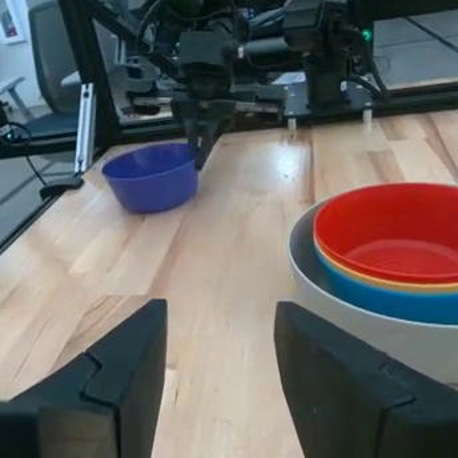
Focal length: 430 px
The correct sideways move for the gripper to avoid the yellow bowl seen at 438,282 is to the left.
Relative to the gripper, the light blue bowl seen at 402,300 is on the right.
